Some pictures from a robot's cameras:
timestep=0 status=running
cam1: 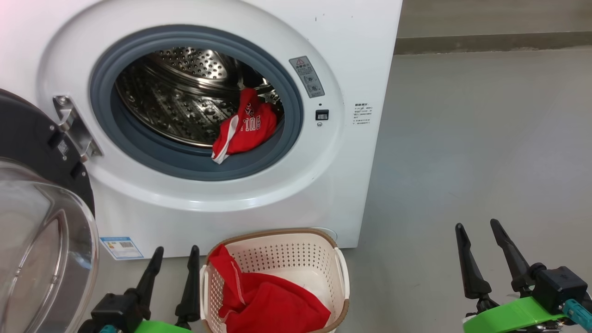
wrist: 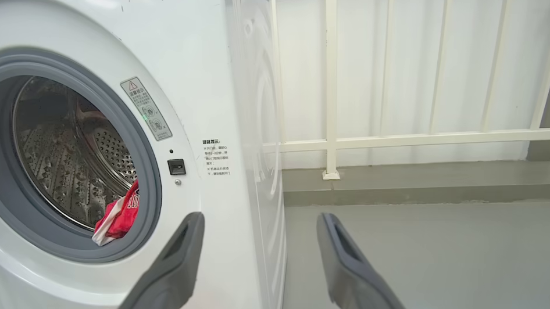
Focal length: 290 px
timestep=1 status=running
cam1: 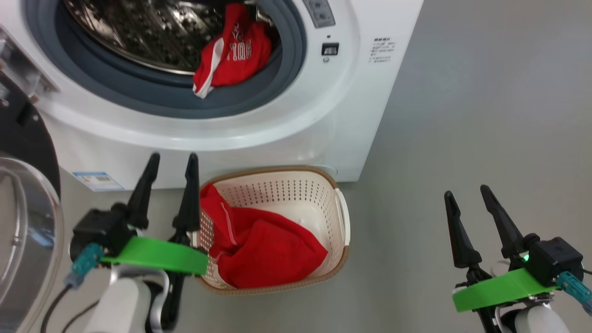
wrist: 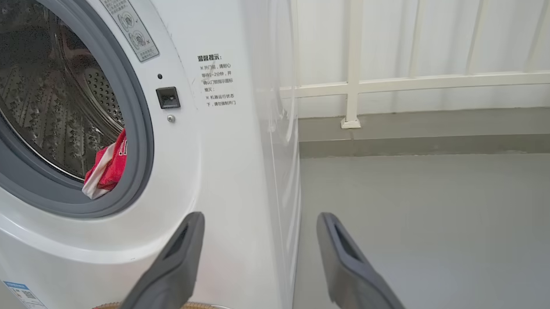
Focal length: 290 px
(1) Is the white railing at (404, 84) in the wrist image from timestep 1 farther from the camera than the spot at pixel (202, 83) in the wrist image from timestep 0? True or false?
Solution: True.
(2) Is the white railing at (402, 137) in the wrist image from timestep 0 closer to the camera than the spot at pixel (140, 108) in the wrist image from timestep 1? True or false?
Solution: False.
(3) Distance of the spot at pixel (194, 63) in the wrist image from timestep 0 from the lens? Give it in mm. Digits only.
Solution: 323
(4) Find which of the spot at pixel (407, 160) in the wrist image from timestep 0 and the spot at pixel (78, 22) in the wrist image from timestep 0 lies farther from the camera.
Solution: spot at pixel (407, 160) in the wrist image from timestep 0
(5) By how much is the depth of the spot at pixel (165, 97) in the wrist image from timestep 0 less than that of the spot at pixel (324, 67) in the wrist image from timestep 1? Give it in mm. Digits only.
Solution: 890
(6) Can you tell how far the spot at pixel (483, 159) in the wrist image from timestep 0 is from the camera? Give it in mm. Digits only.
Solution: 1363
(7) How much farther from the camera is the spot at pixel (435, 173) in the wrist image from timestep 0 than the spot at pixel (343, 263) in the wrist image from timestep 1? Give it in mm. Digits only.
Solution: 1213
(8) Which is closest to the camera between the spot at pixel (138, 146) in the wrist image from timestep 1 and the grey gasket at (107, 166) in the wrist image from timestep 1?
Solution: spot at pixel (138, 146) in the wrist image from timestep 1
